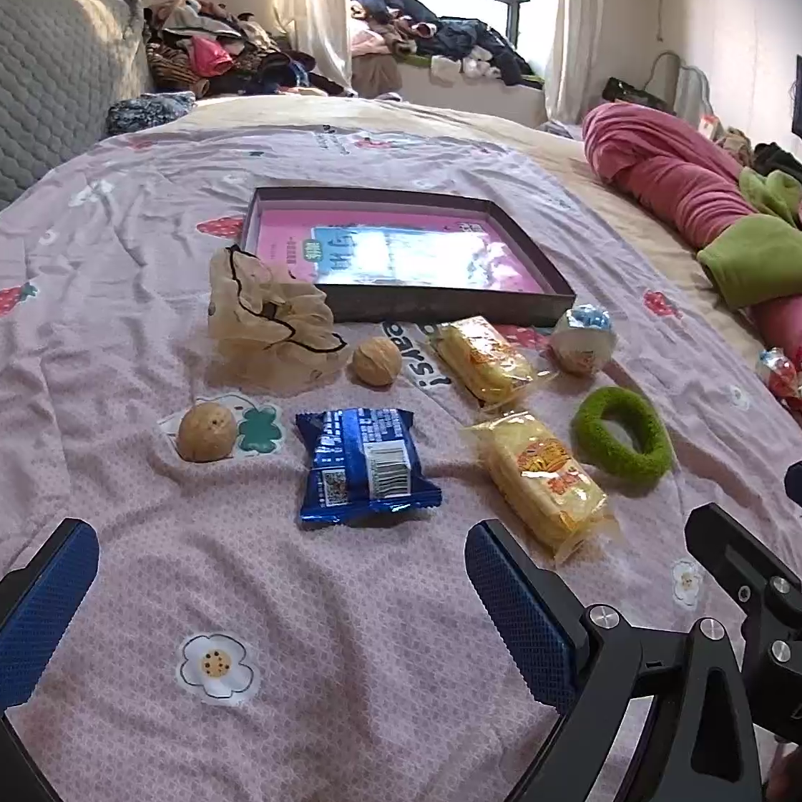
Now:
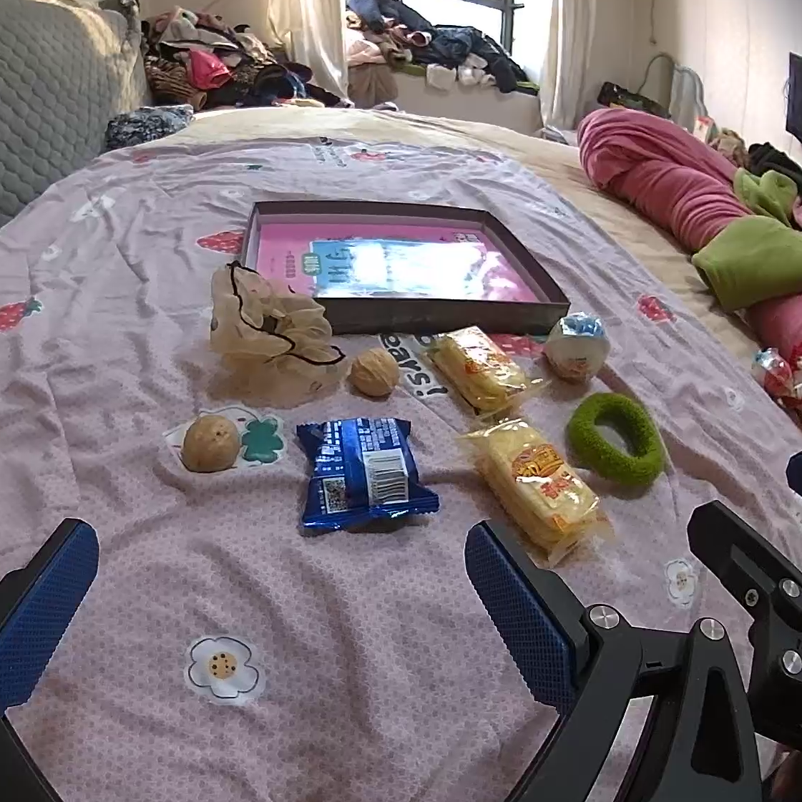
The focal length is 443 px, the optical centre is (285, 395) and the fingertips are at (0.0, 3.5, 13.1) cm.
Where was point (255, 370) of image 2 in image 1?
[254, 357]
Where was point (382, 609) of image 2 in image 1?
[382, 607]
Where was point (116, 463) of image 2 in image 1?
[109, 451]
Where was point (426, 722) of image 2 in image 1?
[425, 725]
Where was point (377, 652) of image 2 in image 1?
[376, 653]
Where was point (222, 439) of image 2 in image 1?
[218, 428]
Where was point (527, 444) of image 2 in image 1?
[534, 438]
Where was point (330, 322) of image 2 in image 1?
[332, 309]
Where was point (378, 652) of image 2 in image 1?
[377, 652]
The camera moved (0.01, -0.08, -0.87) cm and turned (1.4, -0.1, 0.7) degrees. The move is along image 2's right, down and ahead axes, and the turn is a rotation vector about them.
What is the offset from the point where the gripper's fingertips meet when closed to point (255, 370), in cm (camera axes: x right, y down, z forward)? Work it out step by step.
In image 1: (254, 357)
Lens distortion: small
With the camera's turn undone = (254, 357) rotated by (-1.4, 0.1, -0.7) degrees = (254, 368)
Disparity in y = 368 - 370 = -2 px, too small to triangulate
Depth by eye: about 29.2 cm
Right of the camera = (x - centre x) * depth / focal length = (255 - 285) * 29.2 / 443 = -2.0 cm
Down from the camera = (y - centre y) * depth / focal length = (370 - 395) * 29.2 / 443 = -1.6 cm
Offset = (right, down, depth) - fingertips = (-2.0, -1.6, 29.2) - (0.0, 3.5, 13.1) = (-2.0, -5.1, 16.1) cm
Between the fingers? no
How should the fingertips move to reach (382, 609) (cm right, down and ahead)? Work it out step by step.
In image 1: (382, 607)
Lens distortion: too large to triangulate
Depth by eye: about 18.1 cm
Right of the camera: about 4.4 cm
Down from the camera: about 9.7 cm
Offset = (right, down, depth) - fingertips = (4.4, 9.7, 18.1) - (0.0, 3.5, 13.1) = (4.4, 6.2, 5.0) cm
Between the fingers? no
